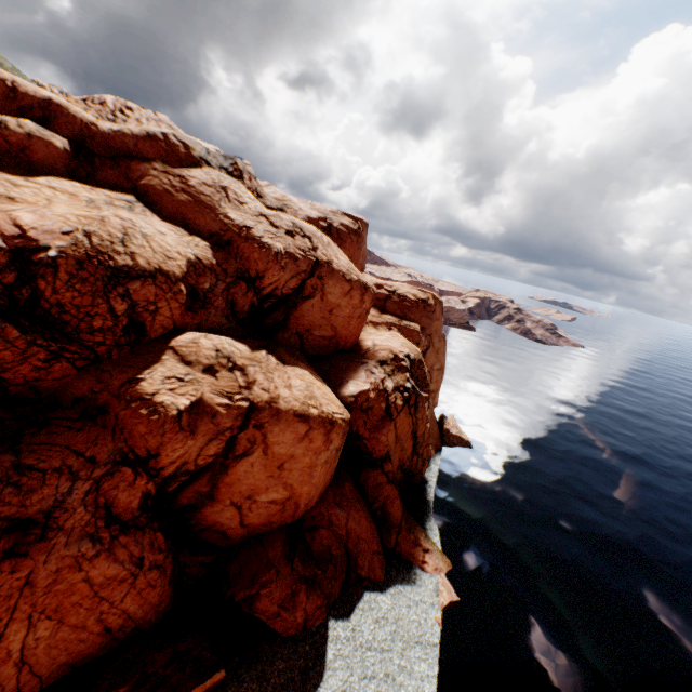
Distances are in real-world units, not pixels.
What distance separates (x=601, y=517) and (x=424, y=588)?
2902 centimetres

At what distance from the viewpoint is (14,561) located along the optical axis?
15297mm

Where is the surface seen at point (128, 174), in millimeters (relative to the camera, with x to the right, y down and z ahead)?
(-17405, -13691, 27641)

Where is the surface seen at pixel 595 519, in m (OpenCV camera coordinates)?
(30.50, 21.24, 42.34)

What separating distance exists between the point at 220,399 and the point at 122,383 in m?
5.30

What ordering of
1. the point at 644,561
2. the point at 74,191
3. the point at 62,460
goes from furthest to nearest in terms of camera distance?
the point at 644,561 > the point at 74,191 > the point at 62,460

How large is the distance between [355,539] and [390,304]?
3436 cm

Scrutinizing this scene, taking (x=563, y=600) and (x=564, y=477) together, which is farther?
(x=564, y=477)

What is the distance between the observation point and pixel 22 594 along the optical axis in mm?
15484

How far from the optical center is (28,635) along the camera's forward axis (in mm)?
15938

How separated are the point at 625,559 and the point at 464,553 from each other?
1913 cm

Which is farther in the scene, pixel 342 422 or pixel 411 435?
pixel 411 435

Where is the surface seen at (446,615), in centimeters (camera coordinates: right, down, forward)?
(799, 2155, 2764)

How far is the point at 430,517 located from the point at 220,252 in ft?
110

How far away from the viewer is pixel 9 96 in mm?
24500

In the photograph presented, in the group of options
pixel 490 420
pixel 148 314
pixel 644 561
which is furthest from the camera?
pixel 490 420

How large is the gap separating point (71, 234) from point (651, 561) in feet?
196

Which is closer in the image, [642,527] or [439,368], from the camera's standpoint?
[642,527]

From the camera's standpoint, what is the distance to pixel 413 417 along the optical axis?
3609cm

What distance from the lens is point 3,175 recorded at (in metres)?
21.9

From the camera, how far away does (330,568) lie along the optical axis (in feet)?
81.4

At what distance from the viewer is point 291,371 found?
2694 cm

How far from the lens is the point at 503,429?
59.4 meters
